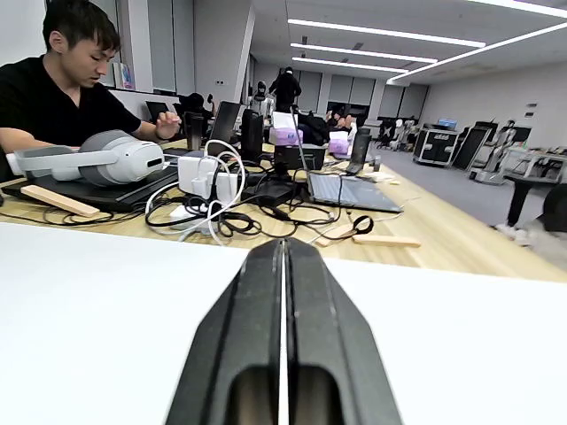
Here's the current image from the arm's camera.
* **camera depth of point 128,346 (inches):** 10
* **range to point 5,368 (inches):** 8
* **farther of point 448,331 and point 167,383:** point 448,331
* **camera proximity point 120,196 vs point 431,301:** point 431,301
